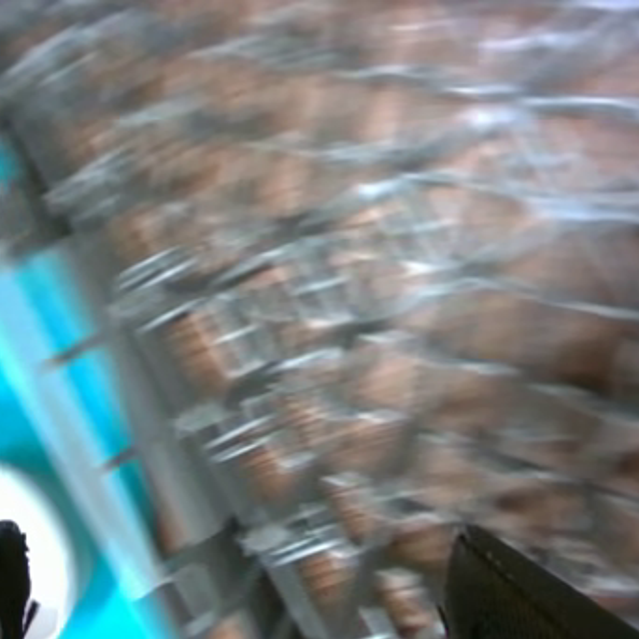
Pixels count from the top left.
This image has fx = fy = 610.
Left or right of the gripper: the dish rack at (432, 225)? Tell me briefly.
Answer:
Should be right.
